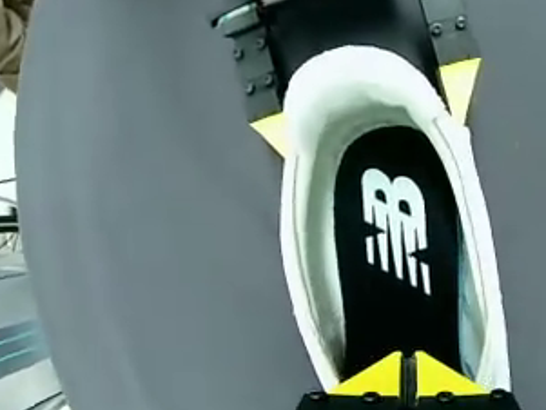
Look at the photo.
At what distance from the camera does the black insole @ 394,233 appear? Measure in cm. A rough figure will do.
16
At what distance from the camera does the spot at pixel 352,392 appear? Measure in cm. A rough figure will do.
9
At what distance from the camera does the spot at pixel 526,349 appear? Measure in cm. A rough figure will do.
17
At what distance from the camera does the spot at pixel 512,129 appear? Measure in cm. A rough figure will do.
18
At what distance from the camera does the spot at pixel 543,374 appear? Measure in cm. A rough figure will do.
17
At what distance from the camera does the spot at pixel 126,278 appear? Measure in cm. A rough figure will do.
28
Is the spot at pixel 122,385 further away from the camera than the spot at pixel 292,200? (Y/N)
Y
